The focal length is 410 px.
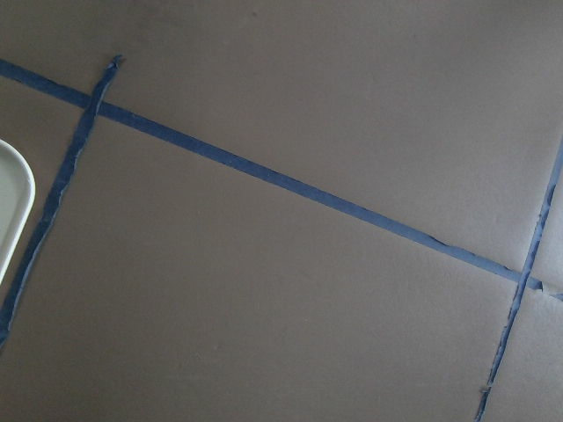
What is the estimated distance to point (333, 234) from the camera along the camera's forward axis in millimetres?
334

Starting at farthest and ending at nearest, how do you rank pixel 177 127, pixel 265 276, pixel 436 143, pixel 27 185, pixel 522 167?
pixel 522 167, pixel 436 143, pixel 265 276, pixel 177 127, pixel 27 185

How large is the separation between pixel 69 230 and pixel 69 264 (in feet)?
0.07

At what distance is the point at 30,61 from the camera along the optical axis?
268mm

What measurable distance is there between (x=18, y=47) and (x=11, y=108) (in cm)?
4.1

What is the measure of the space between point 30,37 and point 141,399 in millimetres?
260

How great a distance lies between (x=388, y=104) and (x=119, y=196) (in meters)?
0.23

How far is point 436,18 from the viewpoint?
0.35 meters

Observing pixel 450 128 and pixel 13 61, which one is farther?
pixel 450 128

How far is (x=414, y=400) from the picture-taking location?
360mm

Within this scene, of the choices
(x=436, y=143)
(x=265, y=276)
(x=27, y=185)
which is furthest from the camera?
(x=436, y=143)

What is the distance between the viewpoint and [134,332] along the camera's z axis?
0.29m

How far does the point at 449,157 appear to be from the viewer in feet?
1.19

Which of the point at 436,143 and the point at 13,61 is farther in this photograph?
the point at 436,143

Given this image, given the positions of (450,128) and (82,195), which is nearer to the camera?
(82,195)

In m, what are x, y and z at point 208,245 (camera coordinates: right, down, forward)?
(-0.055, 0.024, 0.305)

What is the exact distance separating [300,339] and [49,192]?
21.3 centimetres

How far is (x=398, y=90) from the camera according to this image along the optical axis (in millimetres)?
346

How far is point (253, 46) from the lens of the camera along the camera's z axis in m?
0.31

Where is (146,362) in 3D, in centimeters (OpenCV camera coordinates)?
(-9.8, 10.8, 29.5)

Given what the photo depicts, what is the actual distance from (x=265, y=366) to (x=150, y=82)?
22.9 cm

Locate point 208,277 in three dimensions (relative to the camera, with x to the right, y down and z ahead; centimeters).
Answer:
(-5.5, 4.8, 30.6)

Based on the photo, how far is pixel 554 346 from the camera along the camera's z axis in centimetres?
40.5
